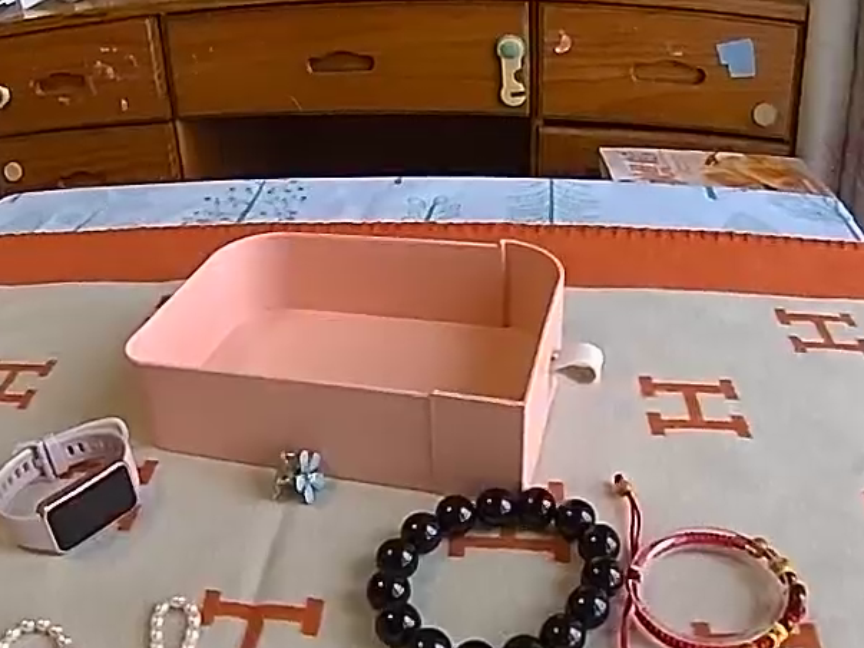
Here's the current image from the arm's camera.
When grasped by the same hand, would the white smartwatch at <89, 483> stick out further from the fingers than the pink box at <407, 360>?
A) no B) yes
A
If the photo were mistakenly rotated 180 degrees and then flipped left-to-right, which side of centre would the white smartwatch at <89, 483> be on, right or left?
A) right B) left
B
